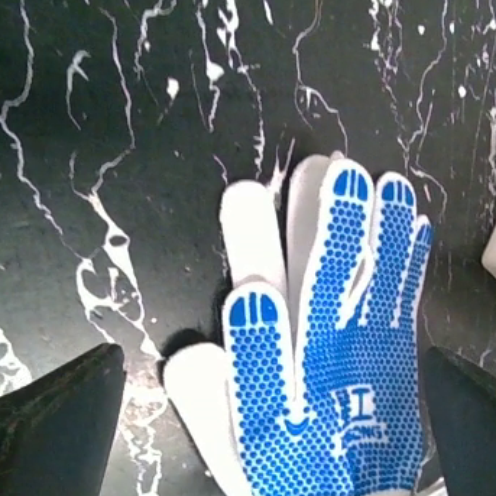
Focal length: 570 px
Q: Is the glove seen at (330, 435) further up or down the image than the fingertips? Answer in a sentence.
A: The glove seen at (330, 435) is further down in the image.
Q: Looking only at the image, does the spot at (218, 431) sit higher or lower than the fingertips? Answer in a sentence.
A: In the image, the spot at (218, 431) appears lower than the fingertips.
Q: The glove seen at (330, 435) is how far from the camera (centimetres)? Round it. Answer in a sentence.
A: Relative to the camera, the glove seen at (330, 435) sits at a depth of 28 centimetres.
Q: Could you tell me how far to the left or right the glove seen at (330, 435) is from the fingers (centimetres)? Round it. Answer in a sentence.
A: For the fingers to line up with the glove seen at (330, 435), the hand should shift 3 centimetres right.
